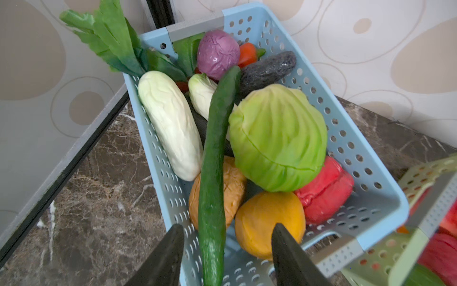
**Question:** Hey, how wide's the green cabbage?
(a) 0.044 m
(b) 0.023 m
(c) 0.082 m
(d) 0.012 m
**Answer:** c

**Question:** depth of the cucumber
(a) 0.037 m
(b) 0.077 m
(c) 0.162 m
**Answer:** c

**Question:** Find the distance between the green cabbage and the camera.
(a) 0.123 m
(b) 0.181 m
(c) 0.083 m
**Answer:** a

